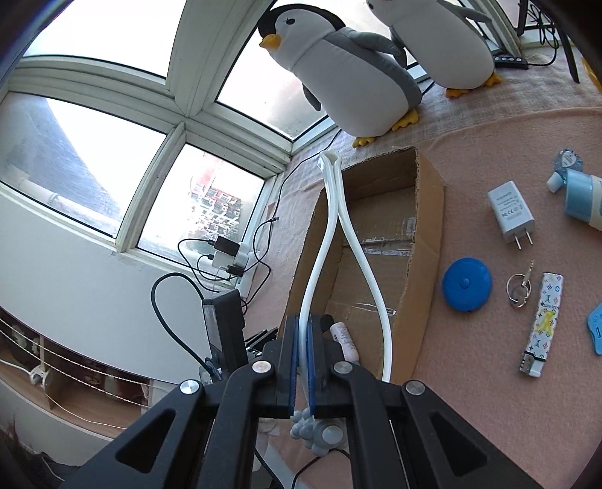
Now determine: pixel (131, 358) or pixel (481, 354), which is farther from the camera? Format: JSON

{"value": "pixel (131, 358)"}

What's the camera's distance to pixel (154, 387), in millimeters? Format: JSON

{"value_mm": 491}

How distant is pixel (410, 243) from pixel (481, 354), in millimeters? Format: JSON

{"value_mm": 143}

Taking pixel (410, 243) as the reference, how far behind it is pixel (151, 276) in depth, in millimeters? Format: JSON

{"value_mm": 263}

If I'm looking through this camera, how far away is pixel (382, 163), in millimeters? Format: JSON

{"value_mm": 248}

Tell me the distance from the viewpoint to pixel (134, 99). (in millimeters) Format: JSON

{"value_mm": 431}

